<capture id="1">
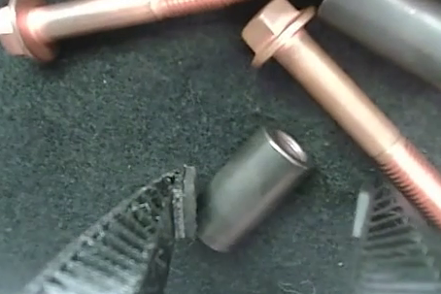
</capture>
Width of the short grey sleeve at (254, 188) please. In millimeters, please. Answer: 18 millimeters
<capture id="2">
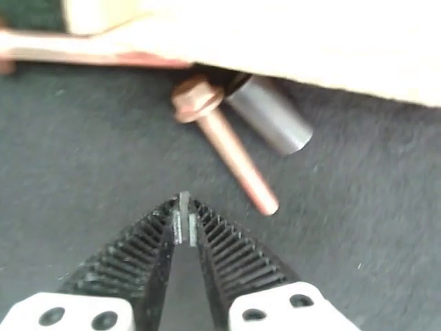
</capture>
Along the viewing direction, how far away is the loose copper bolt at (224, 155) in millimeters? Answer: 127 millimeters
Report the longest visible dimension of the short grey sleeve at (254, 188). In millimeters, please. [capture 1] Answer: 40 millimeters
